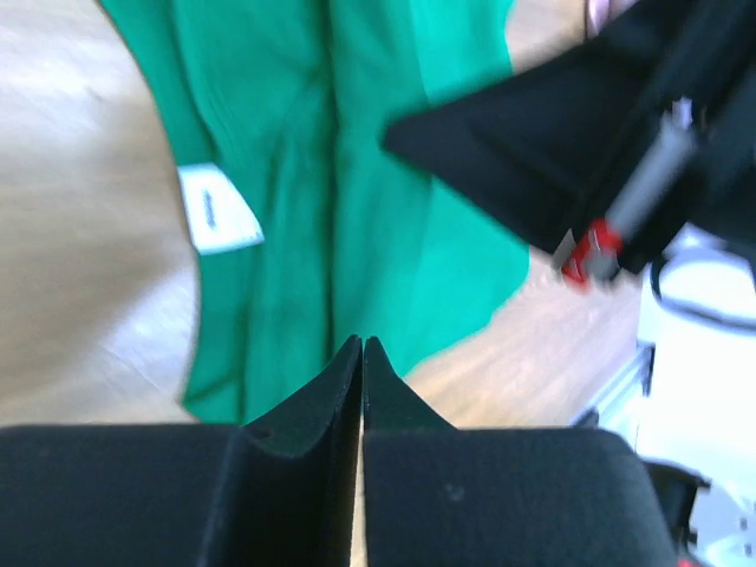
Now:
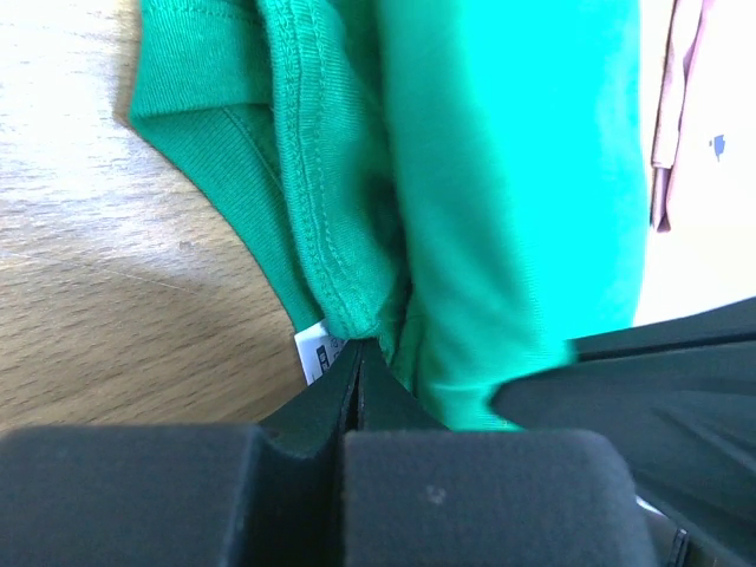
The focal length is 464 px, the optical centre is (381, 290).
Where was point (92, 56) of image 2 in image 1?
out of view
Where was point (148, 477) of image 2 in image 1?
on the gripper
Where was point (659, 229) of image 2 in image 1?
hidden
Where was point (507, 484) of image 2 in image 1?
on the gripper
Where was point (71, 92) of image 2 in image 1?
out of view
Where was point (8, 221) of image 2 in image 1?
out of view
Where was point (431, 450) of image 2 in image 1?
on the gripper
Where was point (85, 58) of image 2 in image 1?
out of view
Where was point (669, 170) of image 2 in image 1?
hidden
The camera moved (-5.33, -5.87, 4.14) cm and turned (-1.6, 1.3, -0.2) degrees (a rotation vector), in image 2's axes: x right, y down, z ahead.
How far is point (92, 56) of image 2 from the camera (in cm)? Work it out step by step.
Match in image 1: out of view, so can't triangulate
Depth ≈ 8.7 cm
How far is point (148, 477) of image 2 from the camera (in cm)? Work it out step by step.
Match in image 1: it moves with the camera, so can't triangulate
Depth ≈ 3.1 cm
